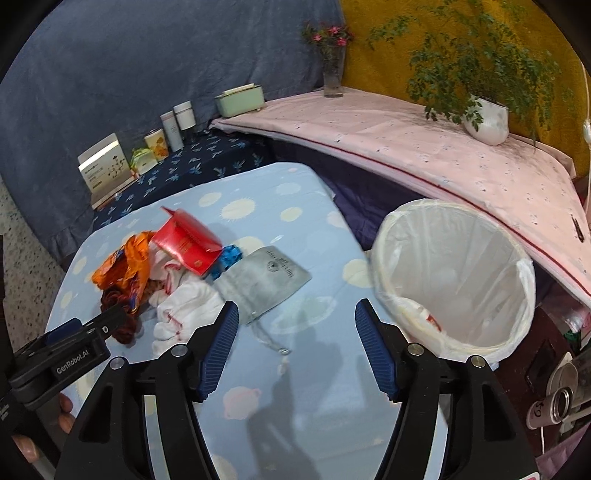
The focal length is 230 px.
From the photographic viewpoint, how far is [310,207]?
14.38 inches

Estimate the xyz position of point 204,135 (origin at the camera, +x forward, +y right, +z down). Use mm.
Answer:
(942, -448, -543)

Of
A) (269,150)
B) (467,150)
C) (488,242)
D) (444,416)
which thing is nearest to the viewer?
(444,416)

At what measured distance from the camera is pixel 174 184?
2.090 ft

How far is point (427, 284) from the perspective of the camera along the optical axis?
0.410 m

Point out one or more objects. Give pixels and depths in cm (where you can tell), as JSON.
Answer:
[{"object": "grey pouch", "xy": [266, 280], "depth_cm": 26.1}, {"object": "white lined bin", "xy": [454, 277], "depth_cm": 37.0}, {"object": "dark red wrapper", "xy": [126, 333], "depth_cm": 21.5}, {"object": "pink-covered ledge", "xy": [424, 148], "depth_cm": 42.7}, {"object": "potted plant", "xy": [488, 118]}, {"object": "flower vase", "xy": [333, 70], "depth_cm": 87.4}]

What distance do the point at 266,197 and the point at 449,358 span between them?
14.63 inches

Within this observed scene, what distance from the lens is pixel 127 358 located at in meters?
0.210

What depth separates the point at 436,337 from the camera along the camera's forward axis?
0.575 ft

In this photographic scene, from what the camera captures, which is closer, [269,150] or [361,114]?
[361,114]

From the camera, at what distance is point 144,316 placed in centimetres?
25.4

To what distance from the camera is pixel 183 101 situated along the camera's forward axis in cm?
77.9

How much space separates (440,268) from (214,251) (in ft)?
1.306

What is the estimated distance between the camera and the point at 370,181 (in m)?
0.622

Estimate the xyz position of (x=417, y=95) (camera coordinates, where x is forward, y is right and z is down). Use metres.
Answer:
(0.540, 0.389, -0.491)

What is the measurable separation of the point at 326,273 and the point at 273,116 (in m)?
0.689

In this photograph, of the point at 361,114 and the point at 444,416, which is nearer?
the point at 444,416

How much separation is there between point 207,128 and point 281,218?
0.884 metres
